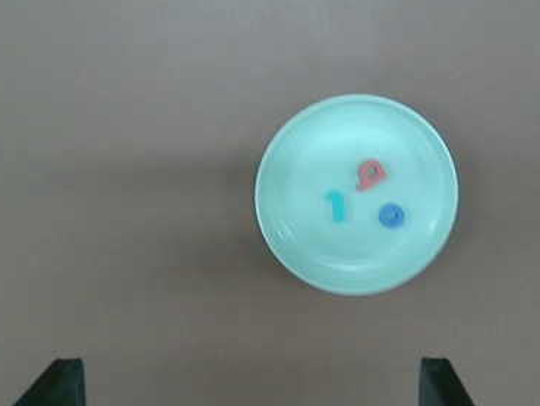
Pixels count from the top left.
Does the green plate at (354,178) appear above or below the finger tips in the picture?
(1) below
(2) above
(2)
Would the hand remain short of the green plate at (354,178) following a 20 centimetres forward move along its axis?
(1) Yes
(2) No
(1)
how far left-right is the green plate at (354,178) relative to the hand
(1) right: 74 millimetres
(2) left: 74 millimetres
(1)
